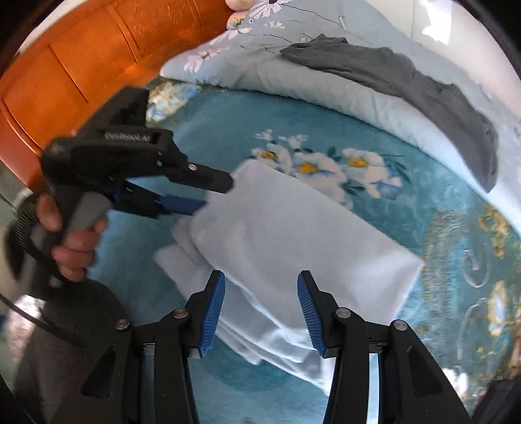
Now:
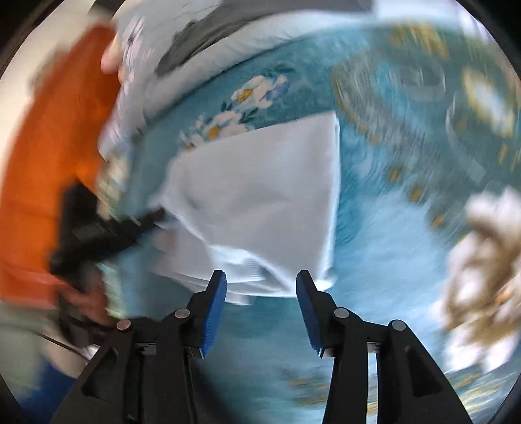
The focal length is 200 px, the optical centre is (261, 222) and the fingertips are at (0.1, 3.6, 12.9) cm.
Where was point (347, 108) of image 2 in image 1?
[427, 260]
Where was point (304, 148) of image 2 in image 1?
[389, 274]
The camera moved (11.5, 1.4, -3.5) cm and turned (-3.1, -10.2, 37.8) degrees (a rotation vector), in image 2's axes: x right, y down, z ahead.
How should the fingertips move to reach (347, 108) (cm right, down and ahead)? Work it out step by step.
Match in image 1: (427, 260)
Lens distortion: too large to triangulate
Depth by eye ≈ 16.9 cm
Right of the camera ≈ 9.0 cm
Down from the camera ≈ -11.8 cm
From the fingertips = (right, down, depth) − fingertips = (9.0, -11.8, 16.9) − (0.1, 3.6, 12.9) = (8.9, -15.4, 4.0) cm
Between the fingers? no
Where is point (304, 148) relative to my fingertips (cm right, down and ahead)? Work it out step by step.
Match in image 1: (389, 274)
Lens distortion: too large to triangulate
Depth by eye ≈ 16.9 cm
Right of the camera ≈ 3.9 cm
Down from the camera ≈ -6.6 cm
From the fingertips = (right, down, depth) − fingertips = (3.9, -6.6, 16.9) − (0.1, 3.6, 12.9) = (3.8, -10.2, 4.0) cm
Between the fingers? no
